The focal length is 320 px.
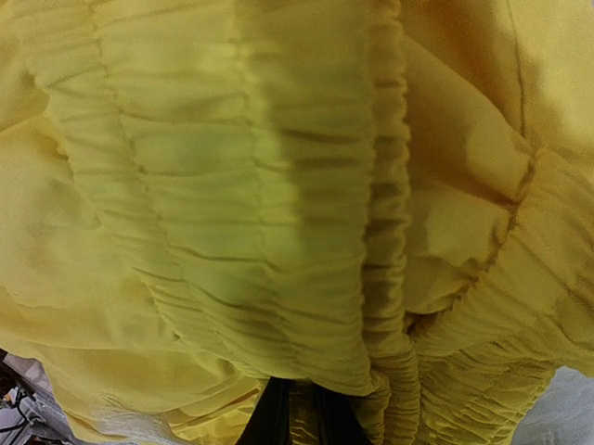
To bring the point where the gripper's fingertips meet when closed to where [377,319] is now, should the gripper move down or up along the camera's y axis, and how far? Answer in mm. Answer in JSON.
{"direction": "up", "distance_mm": 28}

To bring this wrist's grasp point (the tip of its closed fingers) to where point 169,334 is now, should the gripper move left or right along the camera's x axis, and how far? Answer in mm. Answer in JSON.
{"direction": "left", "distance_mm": 45}

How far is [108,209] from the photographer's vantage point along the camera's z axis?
2.94 inches

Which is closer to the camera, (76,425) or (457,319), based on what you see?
(457,319)

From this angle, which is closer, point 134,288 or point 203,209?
point 203,209

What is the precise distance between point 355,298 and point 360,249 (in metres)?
0.013

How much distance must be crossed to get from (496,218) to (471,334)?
0.112 ft

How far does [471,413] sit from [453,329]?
4.7 centimetres

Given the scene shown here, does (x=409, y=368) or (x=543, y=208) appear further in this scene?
(x=409, y=368)

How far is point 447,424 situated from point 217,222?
11.1 cm

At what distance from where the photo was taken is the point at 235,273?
7.3cm

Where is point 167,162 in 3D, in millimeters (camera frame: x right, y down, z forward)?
(-28, -13, 64)

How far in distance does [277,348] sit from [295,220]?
3.8cm

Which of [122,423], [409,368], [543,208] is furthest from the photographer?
[122,423]

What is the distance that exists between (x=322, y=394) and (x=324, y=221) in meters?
0.047

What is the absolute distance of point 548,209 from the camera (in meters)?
0.062

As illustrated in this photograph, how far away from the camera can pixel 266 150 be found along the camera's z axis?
59 millimetres

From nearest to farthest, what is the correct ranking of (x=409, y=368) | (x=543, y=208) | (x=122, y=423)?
(x=543, y=208) < (x=409, y=368) < (x=122, y=423)

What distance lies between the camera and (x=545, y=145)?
2.37 inches

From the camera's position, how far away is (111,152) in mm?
66

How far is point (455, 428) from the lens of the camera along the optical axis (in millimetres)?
92

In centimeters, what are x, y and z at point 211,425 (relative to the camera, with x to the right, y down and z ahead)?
(-4.2, 9.9, 12.7)

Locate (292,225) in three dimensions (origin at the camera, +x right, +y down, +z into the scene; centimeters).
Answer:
(-0.1, 0.1, 6.5)

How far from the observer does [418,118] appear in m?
0.061

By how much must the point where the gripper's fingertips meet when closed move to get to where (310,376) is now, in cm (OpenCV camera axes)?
(0.2, -0.9, -1.2)

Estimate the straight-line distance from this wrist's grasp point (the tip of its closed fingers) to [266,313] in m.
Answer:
0.035

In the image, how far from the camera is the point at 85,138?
66 mm
